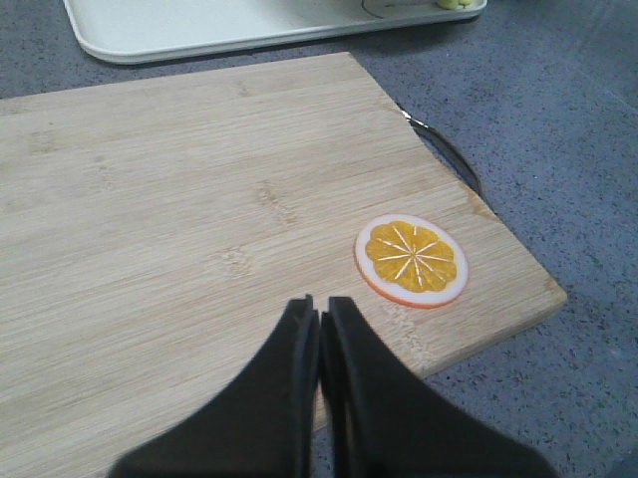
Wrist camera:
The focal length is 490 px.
Checking: how far is the spot at pixel (595, 46) from my camera right now?
Answer: About 479 mm.
Checking: how far is the spot at pixel (266, 133) from my camera right now?
Answer: About 304 mm.
Checking: how far is the spot at pixel (475, 98) from my camera right now?
Answer: About 392 mm.
Checking: how far is the spot at pixel (292, 340) from my camera right now?
Answer: About 99 mm.
Checking: how far is the spot at pixel (460, 50) from my camera right now?
Answer: About 440 mm.
Checking: how far is the spot at pixel (170, 221) from my camera right now?
Answer: About 249 mm.
